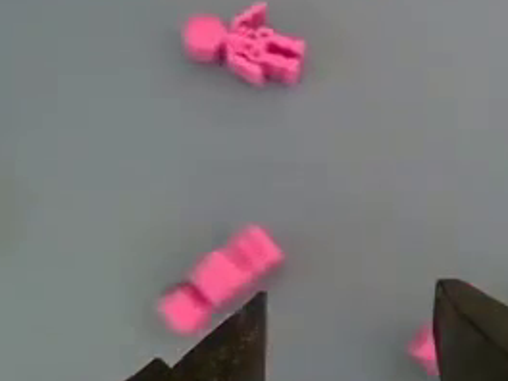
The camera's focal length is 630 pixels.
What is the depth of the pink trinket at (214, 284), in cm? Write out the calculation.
Real span ≈ 3.5 cm
Edges: (165, 323), (273, 239)
Span in the image = √((273 - 165)² + (323 - 239)²) = 137 px
Depth = focal length · real span / span in the image = 630 · 3.5 / 137 = 16.1 cm
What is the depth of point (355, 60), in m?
0.18
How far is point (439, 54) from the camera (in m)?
0.18
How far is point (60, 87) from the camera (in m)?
0.18
